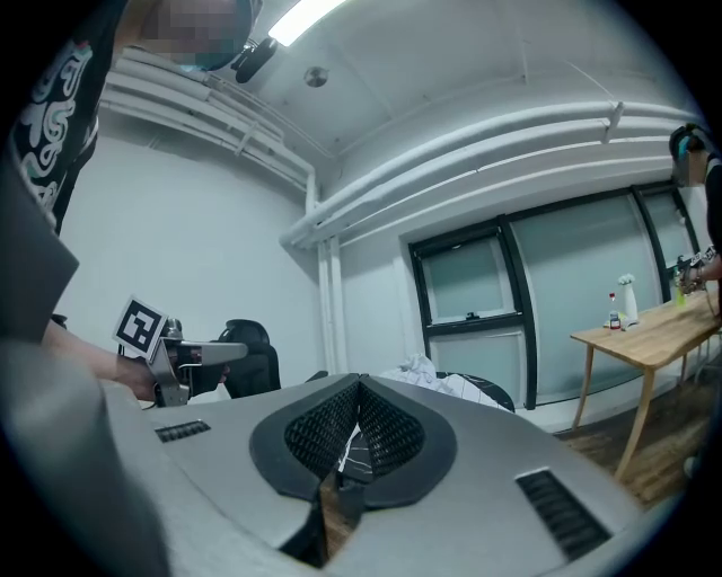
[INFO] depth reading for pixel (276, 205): 5.6 ft
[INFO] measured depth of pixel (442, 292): 5.0 ft
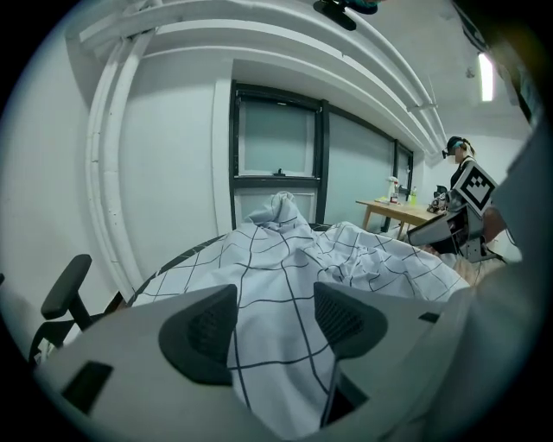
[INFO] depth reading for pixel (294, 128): 3.6 ft
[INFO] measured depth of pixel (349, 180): 4.7 ft
